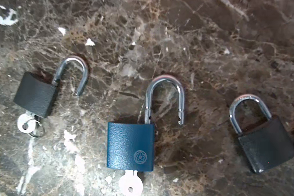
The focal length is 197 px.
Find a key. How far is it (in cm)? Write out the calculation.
Location: (130, 184)
Endpoints: (119, 187), (141, 180)
Apparent span = √((141 − 119)² + (187 − 180)²) = 23 px
Physical span ≈ 1.9 cm
Distance from the camera = focal length × physical span ÷ apparent span = 197 × 1.9 ÷ 23 = 16.3 cm
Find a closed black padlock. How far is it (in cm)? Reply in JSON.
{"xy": [266, 144], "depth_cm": 13.6}
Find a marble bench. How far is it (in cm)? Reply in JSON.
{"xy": [243, 2], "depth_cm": 14.9}
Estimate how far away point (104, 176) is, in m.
0.17
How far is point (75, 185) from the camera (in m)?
0.18
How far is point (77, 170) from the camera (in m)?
0.17
